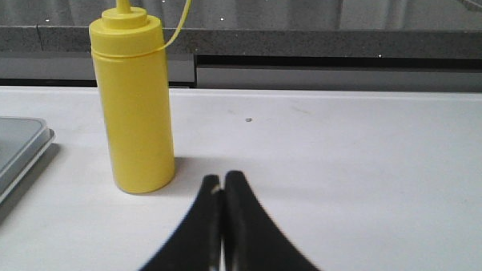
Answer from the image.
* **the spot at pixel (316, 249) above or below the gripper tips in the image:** below
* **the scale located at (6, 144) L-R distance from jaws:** left by 22.8 centimetres
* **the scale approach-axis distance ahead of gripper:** 26.5 centimetres
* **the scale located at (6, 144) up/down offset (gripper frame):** down by 12.0 centimetres
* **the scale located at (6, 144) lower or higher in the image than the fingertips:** higher
